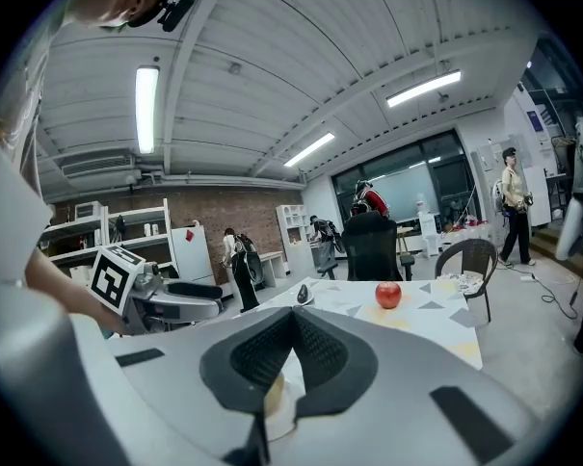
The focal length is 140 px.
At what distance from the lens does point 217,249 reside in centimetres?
287.6

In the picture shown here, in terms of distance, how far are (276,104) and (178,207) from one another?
2.557 m

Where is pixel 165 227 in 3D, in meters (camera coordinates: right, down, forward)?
(-2.336, -0.109, 2.214)

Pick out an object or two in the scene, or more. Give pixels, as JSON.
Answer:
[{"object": "bowl", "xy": [274, 401]}]

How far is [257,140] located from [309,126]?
1014 millimetres

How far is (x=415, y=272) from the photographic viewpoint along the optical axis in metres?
1.856

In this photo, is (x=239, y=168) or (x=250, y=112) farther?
(x=239, y=168)

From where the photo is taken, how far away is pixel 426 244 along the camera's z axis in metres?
2.247

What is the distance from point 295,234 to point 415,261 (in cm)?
303.1

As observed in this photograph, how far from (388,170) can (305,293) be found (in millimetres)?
4012

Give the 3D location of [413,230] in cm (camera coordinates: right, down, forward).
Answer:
(289.5, -7.0, 286.0)

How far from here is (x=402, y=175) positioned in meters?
2.955

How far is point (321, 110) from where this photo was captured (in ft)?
6.171

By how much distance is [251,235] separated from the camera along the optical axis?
3.451m

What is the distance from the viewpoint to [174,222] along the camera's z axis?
2406 millimetres

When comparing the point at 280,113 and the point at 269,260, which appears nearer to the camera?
the point at 280,113

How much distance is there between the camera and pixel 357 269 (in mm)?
1240

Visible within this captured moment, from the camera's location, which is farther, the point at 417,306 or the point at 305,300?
the point at 305,300
